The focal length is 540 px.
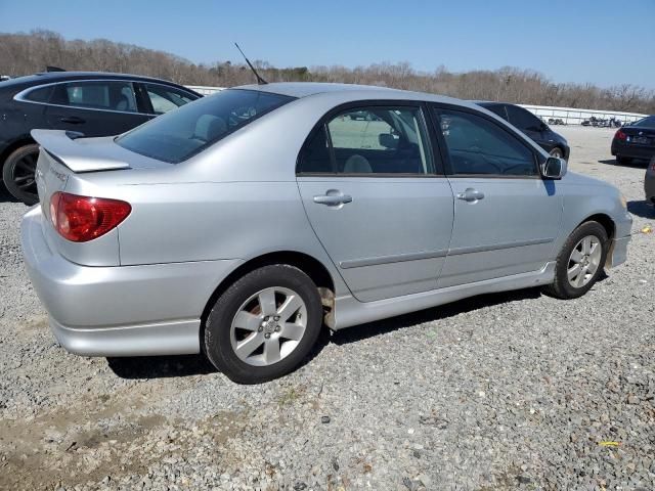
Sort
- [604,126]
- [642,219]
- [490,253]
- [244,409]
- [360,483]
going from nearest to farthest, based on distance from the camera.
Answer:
[360,483]
[244,409]
[490,253]
[642,219]
[604,126]

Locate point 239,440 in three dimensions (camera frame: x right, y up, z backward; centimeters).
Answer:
(-42, -94, -258)

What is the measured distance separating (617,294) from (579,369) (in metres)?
1.73

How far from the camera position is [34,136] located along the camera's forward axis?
332cm

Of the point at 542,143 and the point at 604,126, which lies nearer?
the point at 542,143

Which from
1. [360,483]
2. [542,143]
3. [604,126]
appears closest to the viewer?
[360,483]

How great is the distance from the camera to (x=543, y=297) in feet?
15.0

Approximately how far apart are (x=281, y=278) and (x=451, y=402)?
3.81 ft

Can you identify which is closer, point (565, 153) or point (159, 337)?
point (159, 337)

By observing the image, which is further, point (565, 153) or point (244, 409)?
point (565, 153)

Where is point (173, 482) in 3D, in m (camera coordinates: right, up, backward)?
(-0.65, -1.00, -2.28)

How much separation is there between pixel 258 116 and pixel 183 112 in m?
0.84

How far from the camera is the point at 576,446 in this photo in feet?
8.71

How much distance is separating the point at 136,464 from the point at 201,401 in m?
0.54

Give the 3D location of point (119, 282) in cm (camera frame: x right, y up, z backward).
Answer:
(-96, -17, -249)

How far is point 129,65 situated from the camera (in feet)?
183

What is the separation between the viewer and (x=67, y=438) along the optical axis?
2531 mm

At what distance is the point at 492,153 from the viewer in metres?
3.88

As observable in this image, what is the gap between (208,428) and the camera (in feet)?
8.72

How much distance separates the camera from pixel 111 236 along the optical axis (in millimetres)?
2441

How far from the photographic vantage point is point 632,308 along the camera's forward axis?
4473mm

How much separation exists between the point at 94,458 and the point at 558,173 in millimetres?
3481

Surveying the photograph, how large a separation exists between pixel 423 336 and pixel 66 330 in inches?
88.6
